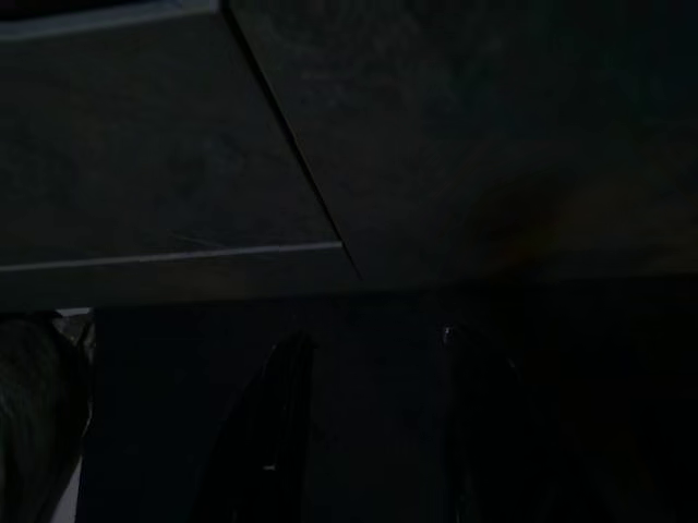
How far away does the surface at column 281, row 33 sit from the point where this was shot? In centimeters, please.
14.2 cm
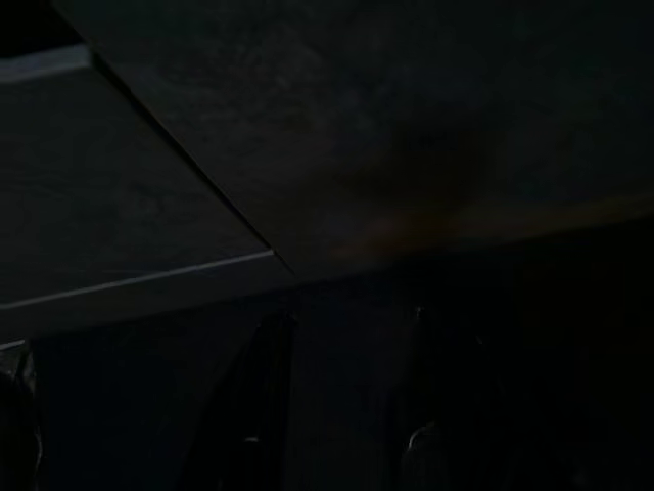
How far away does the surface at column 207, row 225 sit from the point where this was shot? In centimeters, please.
24.3 cm
